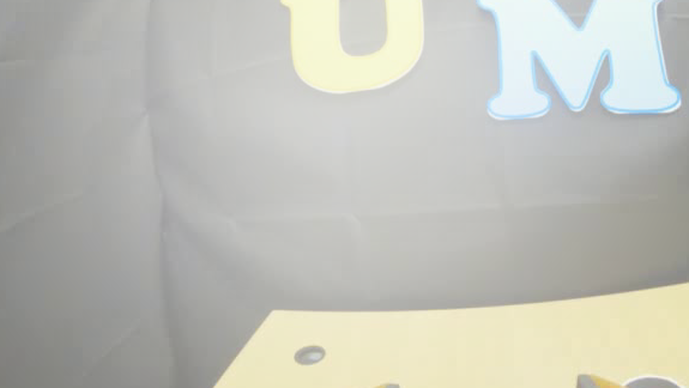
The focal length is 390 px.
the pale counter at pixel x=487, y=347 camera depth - 534 millimeters.
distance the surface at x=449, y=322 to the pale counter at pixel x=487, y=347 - 104 millimeters.
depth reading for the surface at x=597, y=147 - 650 millimeters.
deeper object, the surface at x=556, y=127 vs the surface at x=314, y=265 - The surface at x=314, y=265.
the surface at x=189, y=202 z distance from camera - 1027 millimeters.
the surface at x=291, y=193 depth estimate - 915 millimeters.
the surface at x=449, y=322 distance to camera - 630 millimeters.
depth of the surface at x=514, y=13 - 658 millimeters.
